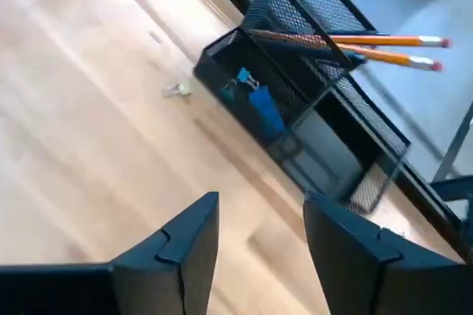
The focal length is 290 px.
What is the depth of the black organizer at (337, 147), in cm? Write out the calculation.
Real size ≈ 23.5 cm
Opposite edges: (248, 11), (396, 172)
Apparent size = sqrt((396 - 248)^2 + (172 - 11)^2) = 219 px
Depth = focal length * real size / apparent size = 290 * 23.5 / 219 = 31.1 cm
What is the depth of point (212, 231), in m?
0.087
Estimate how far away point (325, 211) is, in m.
0.088
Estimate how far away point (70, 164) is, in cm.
21.8
